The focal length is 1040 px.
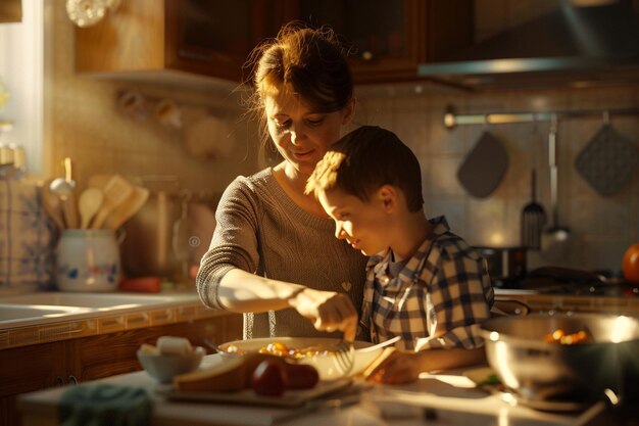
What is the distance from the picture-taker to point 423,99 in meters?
4.06

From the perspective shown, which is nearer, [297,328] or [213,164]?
[297,328]

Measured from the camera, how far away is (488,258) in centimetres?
359

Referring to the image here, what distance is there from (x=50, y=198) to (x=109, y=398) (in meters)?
2.04

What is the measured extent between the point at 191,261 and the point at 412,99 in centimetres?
112

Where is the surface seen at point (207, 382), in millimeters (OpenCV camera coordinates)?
(-152, 231, 1411)

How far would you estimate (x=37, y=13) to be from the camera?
3375 millimetres

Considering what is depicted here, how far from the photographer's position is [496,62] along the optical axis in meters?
3.54

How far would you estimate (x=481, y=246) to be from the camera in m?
3.69

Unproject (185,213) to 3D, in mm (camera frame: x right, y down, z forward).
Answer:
(-478, 0, 3684)

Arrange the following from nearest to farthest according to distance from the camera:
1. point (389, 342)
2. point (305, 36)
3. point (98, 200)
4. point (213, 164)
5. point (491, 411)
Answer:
point (491, 411), point (389, 342), point (305, 36), point (98, 200), point (213, 164)

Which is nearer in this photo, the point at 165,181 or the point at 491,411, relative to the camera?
the point at 491,411

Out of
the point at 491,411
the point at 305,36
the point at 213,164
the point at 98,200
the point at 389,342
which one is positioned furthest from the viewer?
the point at 213,164

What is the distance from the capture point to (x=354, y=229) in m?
1.70

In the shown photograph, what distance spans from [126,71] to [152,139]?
1.53 ft

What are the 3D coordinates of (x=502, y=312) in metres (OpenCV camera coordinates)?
(0.34, 0.19, 1.94)

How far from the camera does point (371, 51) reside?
3.80 meters

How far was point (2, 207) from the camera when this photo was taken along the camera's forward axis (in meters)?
3.17

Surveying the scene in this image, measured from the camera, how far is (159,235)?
362 cm

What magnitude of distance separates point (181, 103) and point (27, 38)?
0.74m

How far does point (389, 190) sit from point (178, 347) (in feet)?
1.47

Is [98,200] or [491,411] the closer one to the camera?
[491,411]

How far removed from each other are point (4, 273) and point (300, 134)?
162cm
